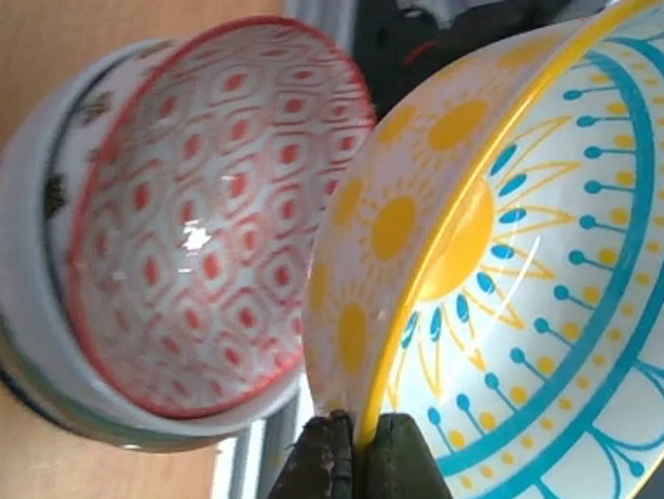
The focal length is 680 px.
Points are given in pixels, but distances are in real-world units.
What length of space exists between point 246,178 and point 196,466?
5.30 inches

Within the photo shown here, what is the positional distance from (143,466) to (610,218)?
211 mm

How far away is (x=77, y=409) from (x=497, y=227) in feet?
0.390

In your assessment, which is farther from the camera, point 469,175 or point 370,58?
point 370,58

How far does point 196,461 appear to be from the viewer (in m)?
0.300

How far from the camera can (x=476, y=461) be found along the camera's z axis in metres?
0.161

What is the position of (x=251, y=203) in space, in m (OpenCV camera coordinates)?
(-0.028, -0.017, 0.242)

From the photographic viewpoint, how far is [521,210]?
166mm

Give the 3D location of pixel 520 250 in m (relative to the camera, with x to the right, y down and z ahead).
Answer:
(0.048, 0.000, 0.171)

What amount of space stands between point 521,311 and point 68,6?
0.235 meters

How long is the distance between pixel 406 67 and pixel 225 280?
0.634 ft

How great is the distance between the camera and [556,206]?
0.166 metres

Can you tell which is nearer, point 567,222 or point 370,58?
point 567,222

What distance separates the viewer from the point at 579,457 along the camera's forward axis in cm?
16.1

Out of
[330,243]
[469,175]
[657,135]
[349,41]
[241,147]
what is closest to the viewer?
[469,175]

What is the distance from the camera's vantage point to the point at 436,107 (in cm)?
10.4

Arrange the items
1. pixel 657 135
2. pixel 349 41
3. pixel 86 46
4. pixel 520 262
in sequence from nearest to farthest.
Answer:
1. pixel 657 135
2. pixel 520 262
3. pixel 86 46
4. pixel 349 41

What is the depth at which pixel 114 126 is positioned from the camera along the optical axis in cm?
16.1

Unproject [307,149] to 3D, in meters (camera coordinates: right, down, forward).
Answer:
(-0.008, -0.035, 0.237)

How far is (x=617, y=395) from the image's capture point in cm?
16.5

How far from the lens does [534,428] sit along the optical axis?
0.547 feet

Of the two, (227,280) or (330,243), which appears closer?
(330,243)

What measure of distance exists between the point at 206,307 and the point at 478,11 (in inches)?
7.68
